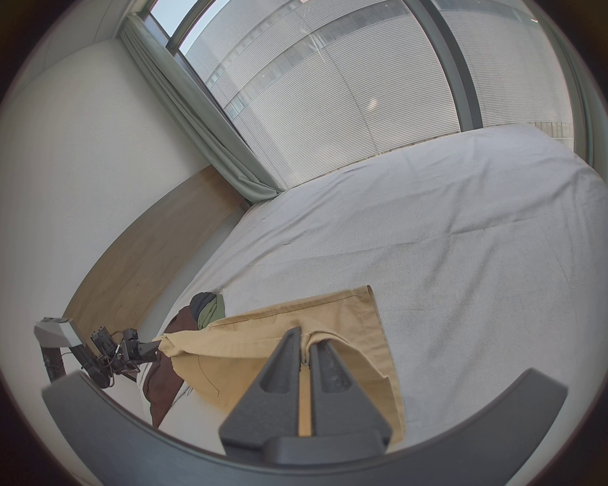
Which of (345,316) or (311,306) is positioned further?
(311,306)

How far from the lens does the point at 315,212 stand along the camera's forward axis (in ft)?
2.109

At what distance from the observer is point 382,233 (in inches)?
14.54

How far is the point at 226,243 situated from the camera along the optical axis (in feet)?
3.110

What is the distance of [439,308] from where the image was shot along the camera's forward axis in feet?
0.631

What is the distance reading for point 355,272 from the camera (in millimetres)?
331

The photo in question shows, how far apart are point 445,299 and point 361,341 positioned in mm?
145

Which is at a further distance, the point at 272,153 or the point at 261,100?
the point at 272,153

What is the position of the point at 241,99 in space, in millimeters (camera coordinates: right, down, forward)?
(-430, -1012, 882)

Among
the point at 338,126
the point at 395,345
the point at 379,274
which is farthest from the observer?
the point at 338,126

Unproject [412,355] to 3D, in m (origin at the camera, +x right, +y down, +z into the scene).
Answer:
(0.149, 0.152, 0.171)

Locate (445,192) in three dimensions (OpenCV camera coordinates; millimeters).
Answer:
(374, -134, 337)

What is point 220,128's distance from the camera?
87.8 centimetres

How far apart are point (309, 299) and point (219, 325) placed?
27.9 centimetres

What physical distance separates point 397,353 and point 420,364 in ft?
0.120

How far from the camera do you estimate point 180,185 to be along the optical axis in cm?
91.2

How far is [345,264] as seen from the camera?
364 millimetres

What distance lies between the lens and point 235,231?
1031mm

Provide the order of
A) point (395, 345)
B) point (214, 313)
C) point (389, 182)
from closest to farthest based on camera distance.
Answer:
point (395, 345)
point (214, 313)
point (389, 182)

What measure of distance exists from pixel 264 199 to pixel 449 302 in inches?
46.59

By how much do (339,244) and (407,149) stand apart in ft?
2.184

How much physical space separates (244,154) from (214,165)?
23.6 cm

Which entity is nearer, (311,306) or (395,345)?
(395,345)
